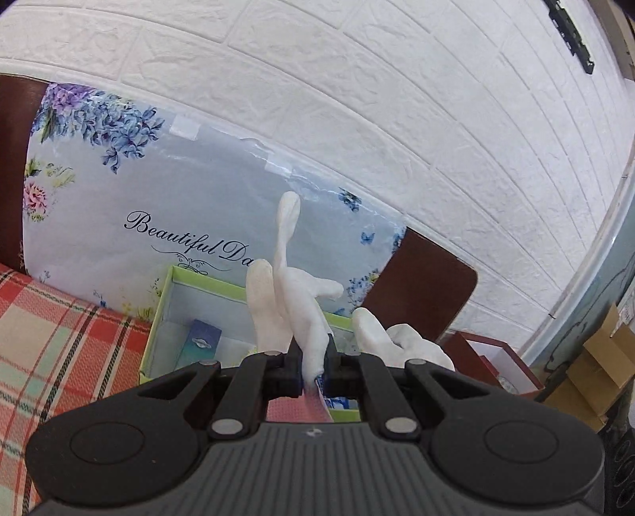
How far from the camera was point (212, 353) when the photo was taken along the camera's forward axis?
32.9 cm

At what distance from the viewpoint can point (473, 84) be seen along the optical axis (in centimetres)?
30.2

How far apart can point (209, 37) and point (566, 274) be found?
94.8cm

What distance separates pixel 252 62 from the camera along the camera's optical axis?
0.247 meters

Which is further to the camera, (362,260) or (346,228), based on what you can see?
(362,260)

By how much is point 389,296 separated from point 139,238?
343 mm

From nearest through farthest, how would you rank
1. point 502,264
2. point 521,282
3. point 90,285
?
point 90,285, point 502,264, point 521,282

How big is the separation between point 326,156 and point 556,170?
1.574 ft

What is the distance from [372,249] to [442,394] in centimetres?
31.0

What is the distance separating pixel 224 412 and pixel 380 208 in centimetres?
33.0

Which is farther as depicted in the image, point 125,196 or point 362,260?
point 362,260

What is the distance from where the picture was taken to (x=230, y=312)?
35.8 cm

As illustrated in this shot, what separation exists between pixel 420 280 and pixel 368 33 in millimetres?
348

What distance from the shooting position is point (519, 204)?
1.406 ft

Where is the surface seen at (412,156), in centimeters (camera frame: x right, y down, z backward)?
(12.7, -14.3, -34.3)

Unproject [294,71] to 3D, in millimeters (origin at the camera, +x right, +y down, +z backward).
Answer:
(-20, -209, -262)

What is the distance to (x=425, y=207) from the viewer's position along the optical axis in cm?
38.8

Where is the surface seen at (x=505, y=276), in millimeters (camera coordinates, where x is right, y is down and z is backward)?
(397, 17, -517)

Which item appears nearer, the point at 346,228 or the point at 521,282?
the point at 346,228

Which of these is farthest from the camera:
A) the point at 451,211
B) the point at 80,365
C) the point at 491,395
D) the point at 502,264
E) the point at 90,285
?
the point at 502,264

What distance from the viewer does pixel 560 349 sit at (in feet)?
2.778

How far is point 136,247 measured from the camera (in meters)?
0.294

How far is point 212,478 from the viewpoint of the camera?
1.66 inches
